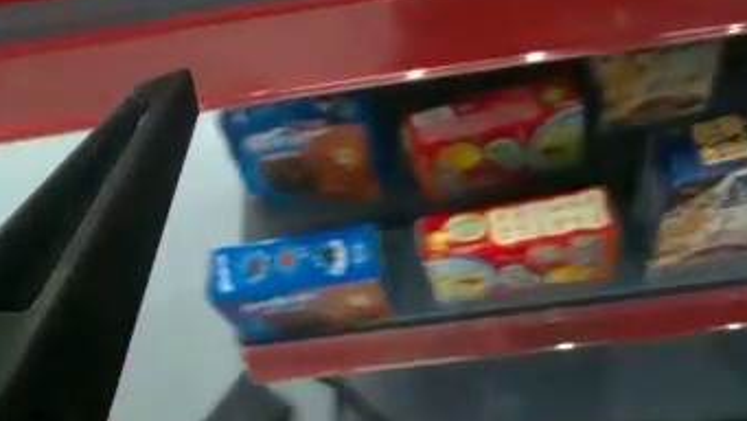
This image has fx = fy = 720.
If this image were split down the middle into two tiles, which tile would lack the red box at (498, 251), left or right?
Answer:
left
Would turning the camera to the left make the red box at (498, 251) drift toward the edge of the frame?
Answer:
yes
